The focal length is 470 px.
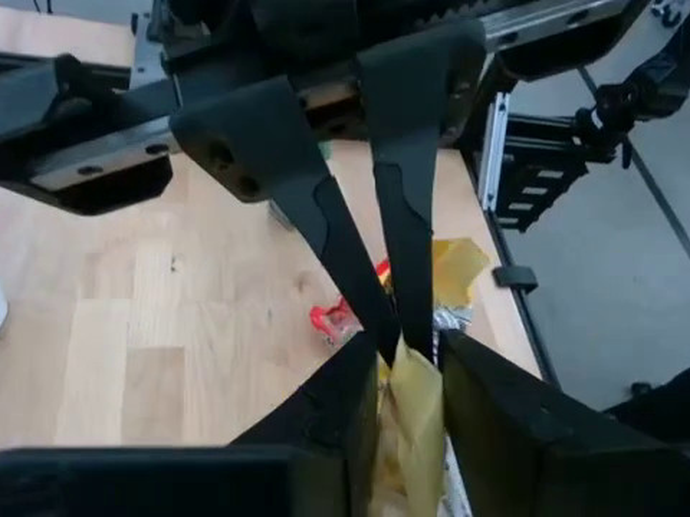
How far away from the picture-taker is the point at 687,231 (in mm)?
2127

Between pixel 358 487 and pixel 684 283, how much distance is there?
7.778 feet

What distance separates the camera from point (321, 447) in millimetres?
57

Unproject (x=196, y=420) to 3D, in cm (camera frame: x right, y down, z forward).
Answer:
(-12.6, 13.7, 39.6)

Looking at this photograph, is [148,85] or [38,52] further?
[38,52]

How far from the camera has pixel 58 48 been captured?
0.57 metres

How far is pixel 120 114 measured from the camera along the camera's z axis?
0.430 feet

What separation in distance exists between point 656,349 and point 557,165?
1367mm

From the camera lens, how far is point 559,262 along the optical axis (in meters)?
1.82

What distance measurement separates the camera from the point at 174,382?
0.41 metres

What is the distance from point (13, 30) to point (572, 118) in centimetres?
80.1

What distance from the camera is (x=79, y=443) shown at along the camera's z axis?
36.7 cm

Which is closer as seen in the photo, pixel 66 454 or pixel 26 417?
pixel 66 454

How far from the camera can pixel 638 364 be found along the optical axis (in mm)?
1646

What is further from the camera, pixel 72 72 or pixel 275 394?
pixel 275 394

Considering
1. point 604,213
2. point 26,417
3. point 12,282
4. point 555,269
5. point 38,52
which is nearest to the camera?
point 26,417

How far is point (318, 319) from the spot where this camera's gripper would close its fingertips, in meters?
0.34

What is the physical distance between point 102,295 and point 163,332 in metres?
0.07

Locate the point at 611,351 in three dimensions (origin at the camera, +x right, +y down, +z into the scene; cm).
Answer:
(97.0, 33.7, 164.9)

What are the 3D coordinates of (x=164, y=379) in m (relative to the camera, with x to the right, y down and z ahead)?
(-0.157, 0.106, 0.408)

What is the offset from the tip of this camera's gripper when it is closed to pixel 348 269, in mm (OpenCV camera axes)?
(-13, -17, 12)

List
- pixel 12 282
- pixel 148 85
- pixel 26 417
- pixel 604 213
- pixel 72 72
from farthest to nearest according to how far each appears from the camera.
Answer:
pixel 604 213 → pixel 12 282 → pixel 26 417 → pixel 148 85 → pixel 72 72

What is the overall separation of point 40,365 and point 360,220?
0.35 m

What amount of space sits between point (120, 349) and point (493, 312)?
38.9cm

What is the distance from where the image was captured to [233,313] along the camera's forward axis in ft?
1.50

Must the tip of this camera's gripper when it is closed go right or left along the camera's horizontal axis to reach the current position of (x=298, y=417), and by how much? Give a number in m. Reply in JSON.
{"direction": "left", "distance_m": 0.020}

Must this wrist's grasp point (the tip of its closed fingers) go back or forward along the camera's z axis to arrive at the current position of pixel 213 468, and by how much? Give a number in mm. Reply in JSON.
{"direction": "back", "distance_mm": 74}
